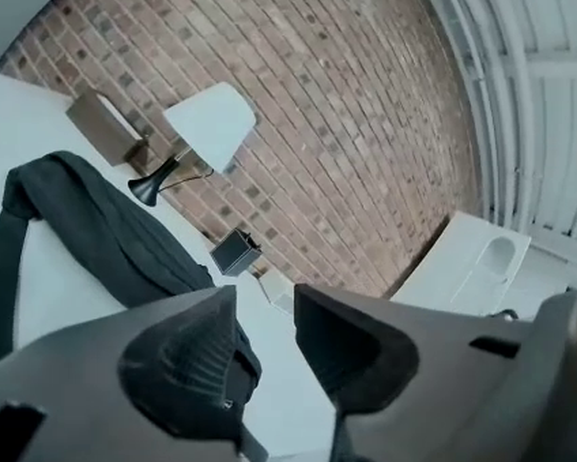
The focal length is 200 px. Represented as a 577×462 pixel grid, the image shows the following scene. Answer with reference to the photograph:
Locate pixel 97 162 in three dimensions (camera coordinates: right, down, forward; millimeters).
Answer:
(-444, -139, 341)

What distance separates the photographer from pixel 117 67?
36.1cm

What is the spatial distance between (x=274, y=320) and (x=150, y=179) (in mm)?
560

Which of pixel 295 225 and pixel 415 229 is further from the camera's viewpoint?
pixel 415 229

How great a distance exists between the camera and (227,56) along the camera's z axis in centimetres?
48.2

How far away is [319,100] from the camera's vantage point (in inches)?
26.22

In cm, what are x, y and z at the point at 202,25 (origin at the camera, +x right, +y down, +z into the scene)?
(-25.5, -62.8, 40.2)

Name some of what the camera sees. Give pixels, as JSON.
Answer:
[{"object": "backpack", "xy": [90, 221]}]

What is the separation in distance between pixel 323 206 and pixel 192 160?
1.801ft

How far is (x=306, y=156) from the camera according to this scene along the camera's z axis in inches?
29.18

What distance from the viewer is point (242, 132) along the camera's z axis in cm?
47.1

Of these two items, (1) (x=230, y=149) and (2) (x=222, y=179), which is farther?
(2) (x=222, y=179)

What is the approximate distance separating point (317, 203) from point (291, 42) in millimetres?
627

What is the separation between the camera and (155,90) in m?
0.444

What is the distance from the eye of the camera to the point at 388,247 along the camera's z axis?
3.899 feet

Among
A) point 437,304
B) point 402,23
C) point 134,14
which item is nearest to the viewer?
point 134,14

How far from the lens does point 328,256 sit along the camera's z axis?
3.298ft

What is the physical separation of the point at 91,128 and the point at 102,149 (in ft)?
0.201
